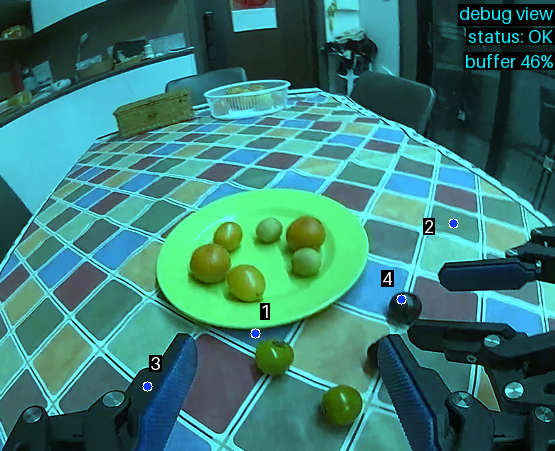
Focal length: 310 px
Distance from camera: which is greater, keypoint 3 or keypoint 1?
Keypoint 1, by depth.
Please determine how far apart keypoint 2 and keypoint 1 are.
I'd say 277 mm.
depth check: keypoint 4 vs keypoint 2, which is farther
Keypoint 2 is further.
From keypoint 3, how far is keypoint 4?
It comes to 210 mm.
